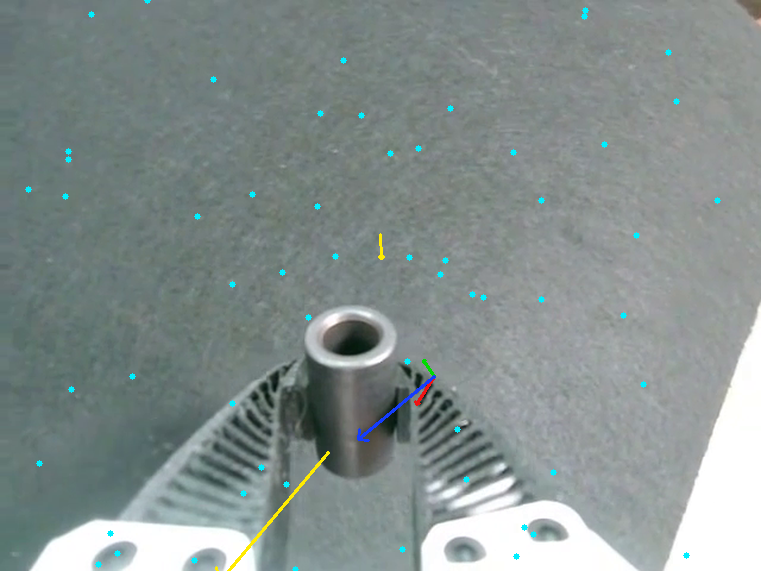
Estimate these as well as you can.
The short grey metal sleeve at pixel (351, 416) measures 0.019 m across.
